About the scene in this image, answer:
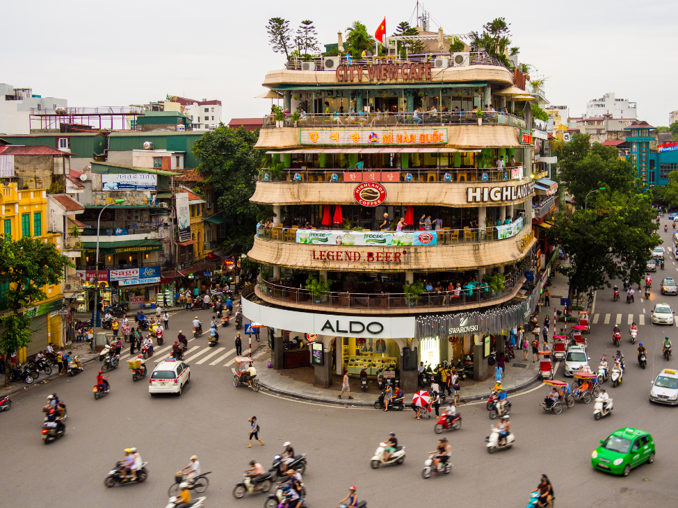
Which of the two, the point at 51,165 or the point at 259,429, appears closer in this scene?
the point at 259,429

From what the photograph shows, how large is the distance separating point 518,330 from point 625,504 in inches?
905

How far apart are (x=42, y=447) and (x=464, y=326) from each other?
21.0 meters

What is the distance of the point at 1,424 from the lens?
32.8m

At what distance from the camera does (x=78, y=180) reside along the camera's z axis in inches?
2271

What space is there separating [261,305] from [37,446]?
13.7 m

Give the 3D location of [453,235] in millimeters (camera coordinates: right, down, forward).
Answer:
(6053, -960, 37156)

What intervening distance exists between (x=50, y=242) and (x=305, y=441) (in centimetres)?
2235

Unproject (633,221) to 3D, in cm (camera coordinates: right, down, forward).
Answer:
(2546, -283, 6059)

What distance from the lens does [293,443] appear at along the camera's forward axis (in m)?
30.5

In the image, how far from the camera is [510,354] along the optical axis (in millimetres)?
43750

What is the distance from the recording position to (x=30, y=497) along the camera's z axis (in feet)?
83.3

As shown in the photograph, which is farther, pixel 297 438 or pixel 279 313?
pixel 279 313

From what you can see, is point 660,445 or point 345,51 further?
point 345,51

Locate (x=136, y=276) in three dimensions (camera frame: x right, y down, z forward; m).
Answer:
(-16.98, 1.87, 58.75)

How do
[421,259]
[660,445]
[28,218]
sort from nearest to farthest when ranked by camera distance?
1. [660,445]
2. [421,259]
3. [28,218]

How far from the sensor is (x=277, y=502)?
78.9 feet

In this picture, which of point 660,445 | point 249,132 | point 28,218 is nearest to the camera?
point 660,445

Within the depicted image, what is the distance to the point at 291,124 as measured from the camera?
39.5 m

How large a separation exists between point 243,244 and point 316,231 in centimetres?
3204

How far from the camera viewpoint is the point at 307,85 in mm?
39312

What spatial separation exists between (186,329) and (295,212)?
1668cm

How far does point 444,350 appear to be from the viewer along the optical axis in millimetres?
40719
